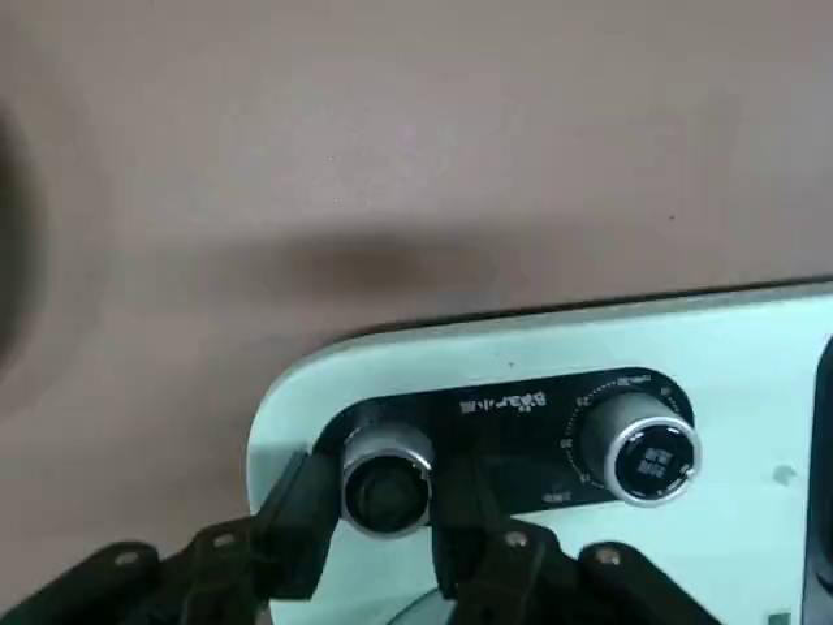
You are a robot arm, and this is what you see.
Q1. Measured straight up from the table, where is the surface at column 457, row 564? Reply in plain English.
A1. Its height is 0.117m.

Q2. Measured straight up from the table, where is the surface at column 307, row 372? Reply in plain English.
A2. It's 0.053m up.

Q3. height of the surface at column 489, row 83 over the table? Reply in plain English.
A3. It's 0.000m up.

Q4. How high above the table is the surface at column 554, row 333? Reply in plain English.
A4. It's 0.054m up.

